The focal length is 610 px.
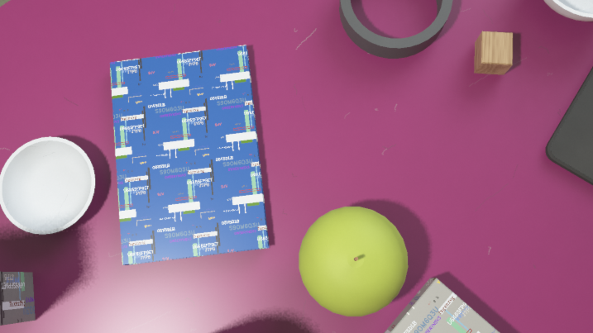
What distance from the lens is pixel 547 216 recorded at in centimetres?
48.6

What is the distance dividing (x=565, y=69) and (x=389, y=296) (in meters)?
0.248

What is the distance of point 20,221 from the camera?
48.3 cm

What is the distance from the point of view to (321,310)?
18.89 inches

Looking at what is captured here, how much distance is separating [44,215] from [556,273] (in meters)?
0.414

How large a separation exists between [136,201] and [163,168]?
34mm

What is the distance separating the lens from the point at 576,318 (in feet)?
1.546

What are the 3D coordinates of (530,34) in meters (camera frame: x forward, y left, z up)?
(0.514, -0.198, 0.112)

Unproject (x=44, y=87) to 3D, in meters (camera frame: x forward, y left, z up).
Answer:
(0.523, 0.218, 0.069)

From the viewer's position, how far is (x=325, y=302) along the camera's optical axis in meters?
0.427

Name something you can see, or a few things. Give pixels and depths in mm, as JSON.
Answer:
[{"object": "bowl", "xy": [46, 185], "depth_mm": 503}]

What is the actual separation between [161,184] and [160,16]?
153 millimetres

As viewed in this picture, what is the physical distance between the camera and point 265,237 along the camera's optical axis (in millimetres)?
480

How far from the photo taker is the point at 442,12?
495 mm

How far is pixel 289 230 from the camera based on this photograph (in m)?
0.492
